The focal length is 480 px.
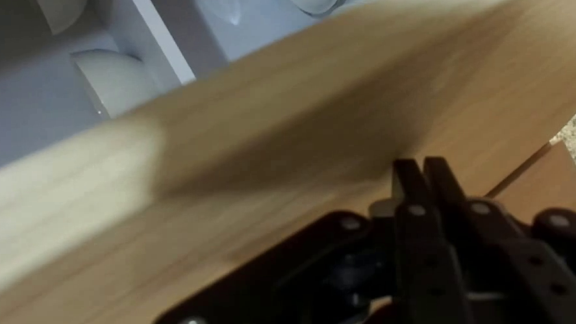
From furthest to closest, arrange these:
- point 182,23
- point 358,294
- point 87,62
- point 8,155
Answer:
1. point 182,23
2. point 8,155
3. point 87,62
4. point 358,294

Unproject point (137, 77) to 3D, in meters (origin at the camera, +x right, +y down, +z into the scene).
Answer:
(-0.180, -0.103, 0.594)

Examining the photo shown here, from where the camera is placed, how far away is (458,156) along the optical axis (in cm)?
20.7

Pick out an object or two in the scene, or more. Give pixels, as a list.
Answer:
- door panel [307,105]

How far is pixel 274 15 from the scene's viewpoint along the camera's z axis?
795 millimetres

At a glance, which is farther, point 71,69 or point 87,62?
point 71,69

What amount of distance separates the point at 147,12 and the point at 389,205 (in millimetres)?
453

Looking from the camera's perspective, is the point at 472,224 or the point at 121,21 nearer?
the point at 472,224

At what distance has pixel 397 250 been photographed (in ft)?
0.337

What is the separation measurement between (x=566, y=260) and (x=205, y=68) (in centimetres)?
69.6

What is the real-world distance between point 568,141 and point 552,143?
0.491 metres

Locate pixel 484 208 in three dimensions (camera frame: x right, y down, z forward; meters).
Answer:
(0.053, 0.012, 0.124)

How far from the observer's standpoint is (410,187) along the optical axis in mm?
141

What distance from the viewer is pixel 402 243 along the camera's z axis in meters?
0.104

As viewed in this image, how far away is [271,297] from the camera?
0.096m

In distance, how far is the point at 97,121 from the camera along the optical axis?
691 millimetres

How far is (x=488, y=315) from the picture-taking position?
0.290ft

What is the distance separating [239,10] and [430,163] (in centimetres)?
67.9
